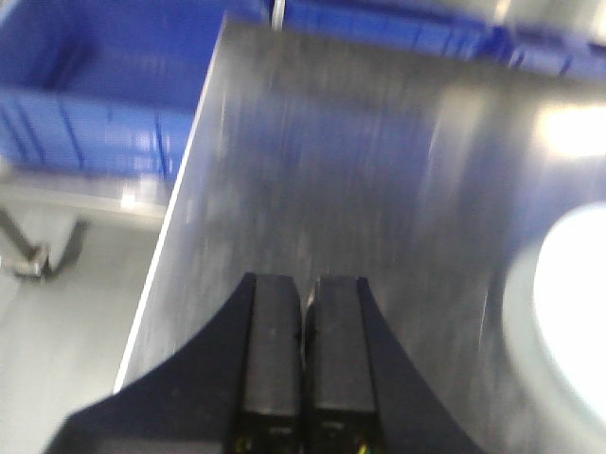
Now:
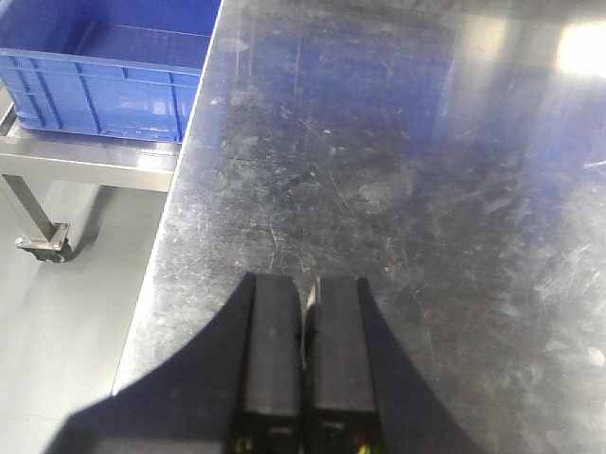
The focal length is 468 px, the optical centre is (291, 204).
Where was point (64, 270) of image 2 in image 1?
[45, 287]
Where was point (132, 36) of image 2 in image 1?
[120, 60]
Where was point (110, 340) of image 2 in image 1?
[88, 364]
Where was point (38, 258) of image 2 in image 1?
[18, 277]
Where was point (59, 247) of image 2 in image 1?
[39, 265]
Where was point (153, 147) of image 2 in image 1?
[137, 180]
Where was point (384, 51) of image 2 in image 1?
[363, 141]
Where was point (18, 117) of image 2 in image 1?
[0, 146]
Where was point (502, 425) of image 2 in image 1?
out of view
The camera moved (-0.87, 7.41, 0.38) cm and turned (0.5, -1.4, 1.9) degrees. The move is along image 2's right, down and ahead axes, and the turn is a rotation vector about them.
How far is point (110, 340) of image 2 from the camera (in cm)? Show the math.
Match in image 1: (88, 364)
Lens distortion: small
Without the rotation = (88, 364) rotated by (-0.5, 1.4, -1.9) degrees = (106, 373)
Shift in y = 373 − 340 = 33 px
Pixels from centre = 373 − 204 = 169 px
Depth = (focal length × move down − pixels from centre × move ahead) / shift = (468 × 7.41 − 169 × 0.38) / 33 = (3467.88 − 64.22) / 33 = 3403.66 / 33 = 103.1 cm
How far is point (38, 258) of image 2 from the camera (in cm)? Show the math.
Match in image 1: (18, 277)
Lens distortion: small
Without the rotation = (18, 277) rotated by (-0.5, 1.4, -1.9) degrees = (35, 289)
Shift in y = 289 − 258 = 31 px
Pixels from centre = 289 − 204 = 85 px
Depth = (focal length × move down − pixels from centre × move ahead) / shift = (468 × 7.41 − 85 × 0.38) / 31 = (3467.88 − 32.3) / 31 = 3435.58 / 31 = 110.8 cm
